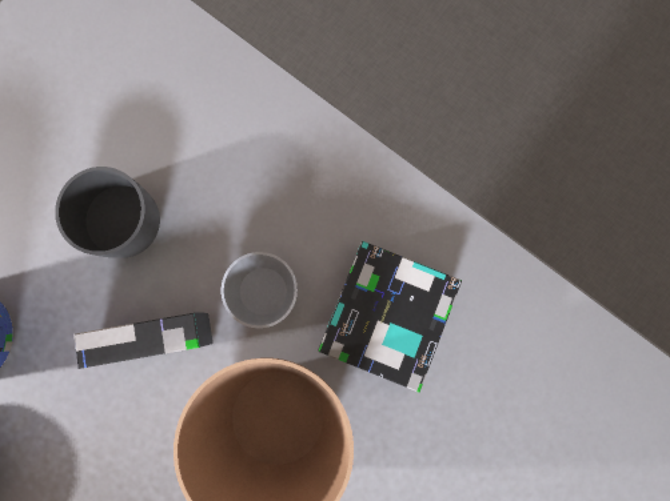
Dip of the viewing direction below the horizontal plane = 85°
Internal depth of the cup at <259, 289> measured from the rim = 31 mm
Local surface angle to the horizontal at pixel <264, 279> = 0°
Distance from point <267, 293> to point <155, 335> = 86 mm
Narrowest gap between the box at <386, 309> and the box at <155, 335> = 72 mm
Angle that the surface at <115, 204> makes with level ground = 0°
